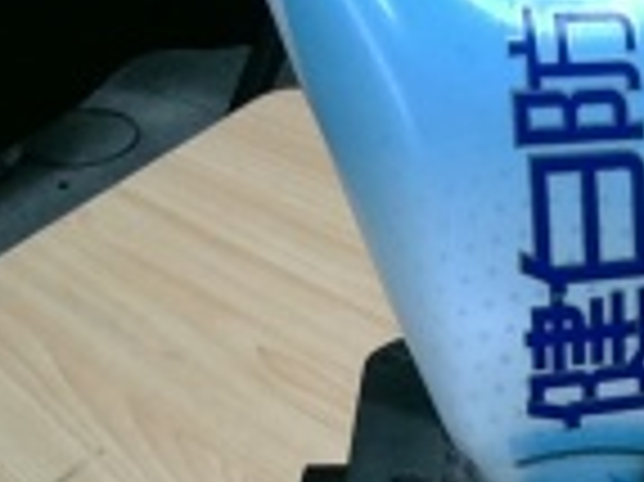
**Question:** Find the tube. Give the pixel, then the depth in m.
**Answer:** (556,150), 0.073 m

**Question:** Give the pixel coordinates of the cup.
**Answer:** I can't spot any cup.

